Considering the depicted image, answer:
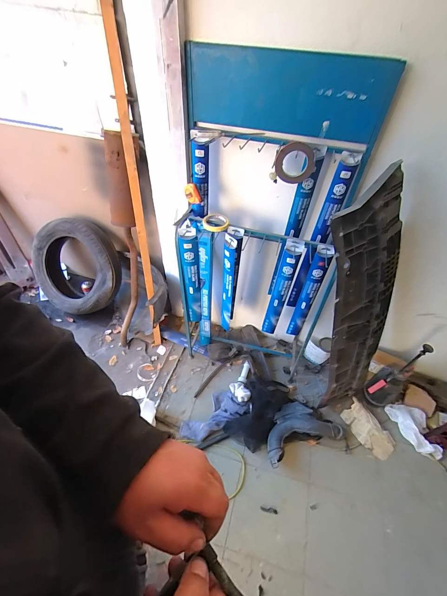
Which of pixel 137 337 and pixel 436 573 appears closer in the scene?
pixel 436 573

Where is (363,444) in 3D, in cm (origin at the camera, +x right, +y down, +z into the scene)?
(67.8, 71.0, 132.1)

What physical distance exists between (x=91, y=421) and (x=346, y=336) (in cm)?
107.0

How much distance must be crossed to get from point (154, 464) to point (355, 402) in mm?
1448

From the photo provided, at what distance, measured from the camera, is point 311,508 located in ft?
3.775

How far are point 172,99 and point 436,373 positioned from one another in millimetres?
1809

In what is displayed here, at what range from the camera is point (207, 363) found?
5.141ft

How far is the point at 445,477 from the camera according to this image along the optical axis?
48.18 inches

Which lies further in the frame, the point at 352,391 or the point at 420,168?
the point at 352,391

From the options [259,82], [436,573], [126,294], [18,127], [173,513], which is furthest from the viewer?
[126,294]

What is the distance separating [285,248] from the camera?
97.6cm

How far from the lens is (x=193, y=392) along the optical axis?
1.463 m

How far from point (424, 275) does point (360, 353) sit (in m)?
0.422

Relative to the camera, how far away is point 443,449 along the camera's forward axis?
1.316 m

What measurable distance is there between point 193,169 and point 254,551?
1.468 m

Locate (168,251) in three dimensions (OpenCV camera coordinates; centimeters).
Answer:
(-29.3, -24.6, 145.4)

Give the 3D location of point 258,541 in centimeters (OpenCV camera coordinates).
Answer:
(14.0, 96.8, 108.6)

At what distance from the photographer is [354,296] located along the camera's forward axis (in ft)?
3.338

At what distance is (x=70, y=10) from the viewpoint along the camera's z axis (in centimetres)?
91.1

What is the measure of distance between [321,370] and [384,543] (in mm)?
739

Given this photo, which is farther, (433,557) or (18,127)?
(18,127)

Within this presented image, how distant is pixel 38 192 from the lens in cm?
155.7

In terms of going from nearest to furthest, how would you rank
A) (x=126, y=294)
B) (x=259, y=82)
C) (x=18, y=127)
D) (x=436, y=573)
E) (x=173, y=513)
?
(x=173, y=513)
(x=259, y=82)
(x=436, y=573)
(x=18, y=127)
(x=126, y=294)
